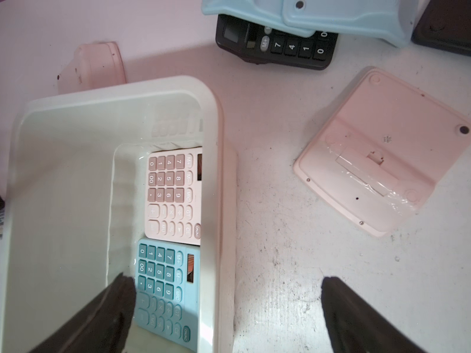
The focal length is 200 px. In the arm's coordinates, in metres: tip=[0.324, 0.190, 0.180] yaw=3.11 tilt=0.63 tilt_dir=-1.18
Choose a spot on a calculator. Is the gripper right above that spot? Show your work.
Calculator: at (167, 270)
Spot straight below the gripper: (269, 231)
Offset right in the image ≈ -0.132 m
Offset up in the image ≈ -0.049 m
Image right, in the arm's axes = (cos(yaw), sin(yaw)) = (cos(3.11), sin(3.11)) = (-1.000, 0.032)
Image up, in the arm's axes = (-sin(yaw), cos(yaw)) = (-0.032, -1.000)
Move = offset right * image right + offset up * image up = -0.132 * (-1.000, 0.032) + (-0.049) * (-0.032, -1.000) = (0.134, 0.045) m
New position = tip + move = (0.324, 0.190) + (0.134, 0.045) = (0.458, 0.235) m
Length of the move = sqrt(0.134^2 + 0.045^2) = 0.141 m
Lined up (within 0.02 m)? 0.141 >= 0.02, so no
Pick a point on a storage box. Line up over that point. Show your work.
Storage box: at (85, 138)
Spot straight below the gripper: (269, 231)
Offset right in the image ≈ -0.212 m
Offset up in the image ≈ 0.105 m
Image right, in the arm's axes = (cos(yaw), sin(yaw)) = (cos(3.11), sin(3.11)) = (-1.000, 0.032)
Image up, in the arm's axes = (-sin(yaw), cos(yaw)) = (-0.032, -1.000)
Move = offset right * image right + offset up * image up = -0.212 * (-1.000, 0.032) + 0.105 * (-0.032, -1.000) = (0.209, -0.112) m
New position = tip + move = (0.324, 0.190) + (0.209, -0.112) = (0.533, 0.078) m
Length of the move = sqrt(0.209^2 + (-0.112)^2) = 0.237 m
Lined up before the move (within 0.02 m)? 0.237 >= 0.02, so no
